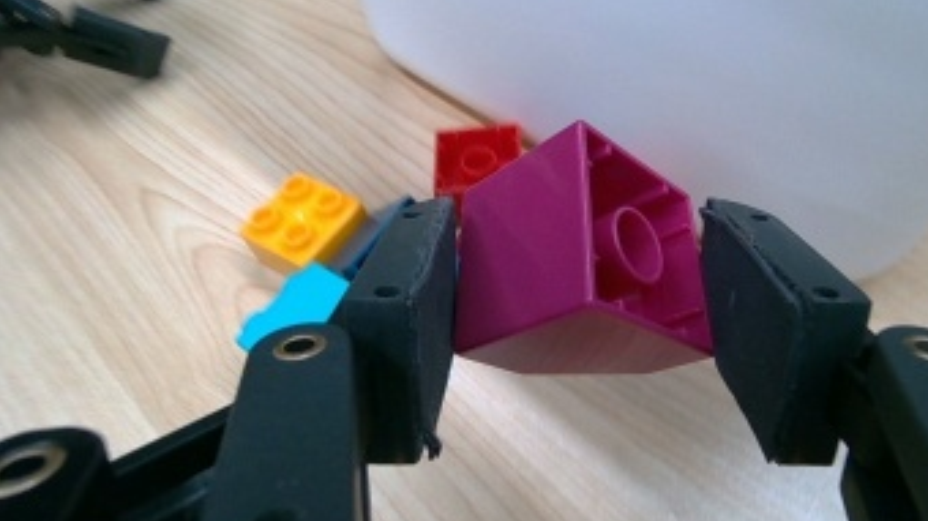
**Question:** So the gripper opens to 2 cm. Is the yellow-orange block located at 301,219 too wide for it? Return JSON.
**Answer:** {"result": true}

**Question:** Horizontal direction for moving the yellow-orange block located at 301,219 to the red block located at 479,154? (left/right)
Return JSON.
**Answer:** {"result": "right"}

**Question:** The light blue block located at 293,304 is the target. Which way does the red block located at 479,154 have to move in the image to reach it, right or left? Return JSON.
**Answer:** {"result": "left"}

**Question:** To place the red block located at 479,154 at the light blue block located at 293,304, would a person move it down or up in the picture? Return JSON.
**Answer:** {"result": "down"}

**Question:** Within the camera frame, is the yellow-orange block located at 301,219 situated up or down from the light blue block located at 293,304? Return JSON.
**Answer:** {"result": "up"}

